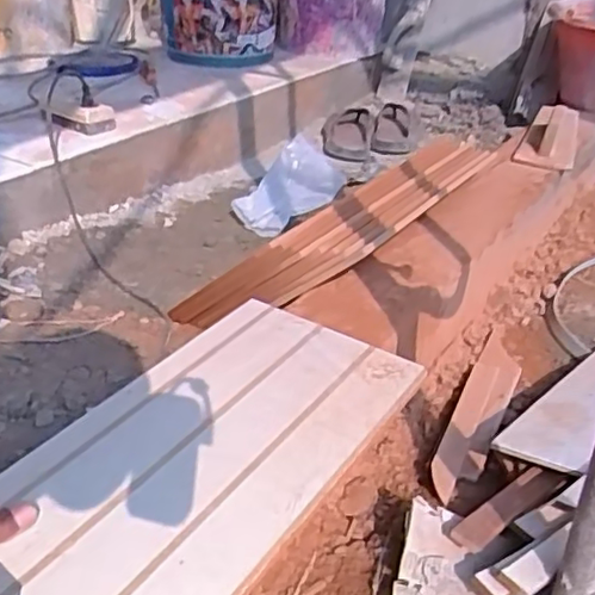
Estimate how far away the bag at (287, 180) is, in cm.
131.7
